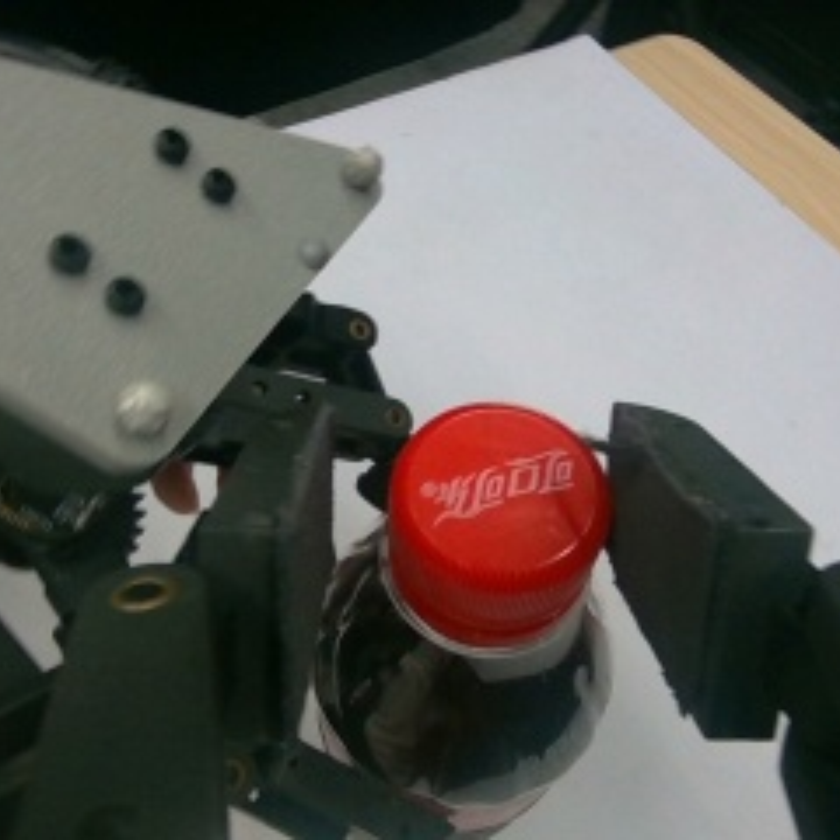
Q: How is the bottle positioned relative to the camera? Give its x, y, z in mm, where the axes are x right, y down, z forward.
A: (8, 33, 100)
